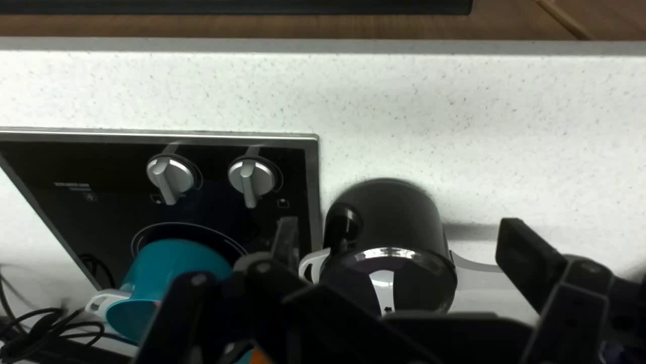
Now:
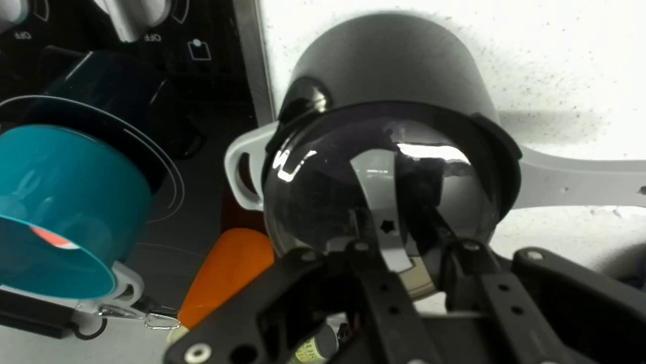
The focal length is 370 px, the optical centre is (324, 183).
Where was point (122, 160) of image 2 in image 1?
[221, 259]
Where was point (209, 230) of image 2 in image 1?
hidden
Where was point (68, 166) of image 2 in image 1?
[196, 267]
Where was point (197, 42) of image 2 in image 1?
[282, 200]
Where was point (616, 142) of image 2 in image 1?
hidden
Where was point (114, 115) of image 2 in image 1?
[220, 233]
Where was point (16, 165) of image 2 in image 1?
[169, 269]
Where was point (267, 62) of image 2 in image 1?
[320, 208]
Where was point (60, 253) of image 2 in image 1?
hidden
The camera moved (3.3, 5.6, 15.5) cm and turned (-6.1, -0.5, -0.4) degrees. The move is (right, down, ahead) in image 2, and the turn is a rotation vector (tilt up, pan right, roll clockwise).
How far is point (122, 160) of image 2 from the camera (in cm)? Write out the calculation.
Match in image 1: (221, 259)
Lens distortion: small
Corrected for the turn = (221, 259) rotated by (6.1, 0.5, 0.4) degrees = (226, 218)
Parallax in x = 226 - 122 = 104 px
Pixels from centre = 226 - 324 = -98 px
Depth = (focal length * move right - pixels from centre * move ahead) / parallax = (370 * 3.3 - (-98) * 15.5) / 104 = (1221 - (-1519)) / 104 = 2740 / 104 = 26.3 cm
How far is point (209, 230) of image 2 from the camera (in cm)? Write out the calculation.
Match in image 1: hidden, so can't triangulate
Estimated depth ≈ 35.1 cm
